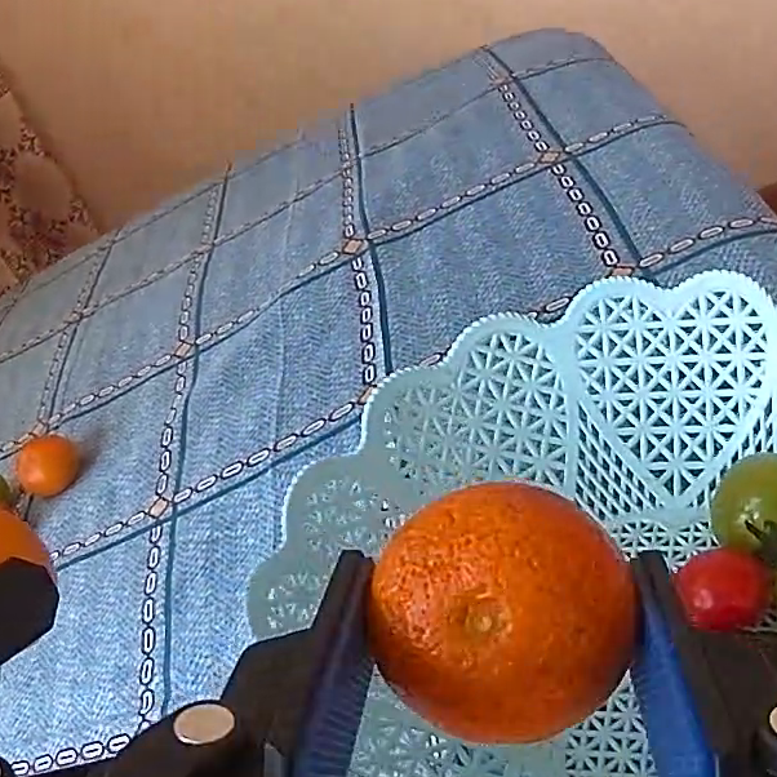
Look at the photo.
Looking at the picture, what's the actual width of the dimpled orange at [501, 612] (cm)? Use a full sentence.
The estimated width of the dimpled orange at [501, 612] is 3.7 centimetres.

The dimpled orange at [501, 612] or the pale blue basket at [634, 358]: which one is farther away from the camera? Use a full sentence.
Seen from the camera, of the dimpled orange at [501, 612] and the pale blue basket at [634, 358] the further one is the pale blue basket.

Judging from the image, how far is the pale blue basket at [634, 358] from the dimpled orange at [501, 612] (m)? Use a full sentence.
In the real scene, the pale blue basket at [634, 358] and the dimpled orange at [501, 612] are separated by 0.179 metres, point to point.

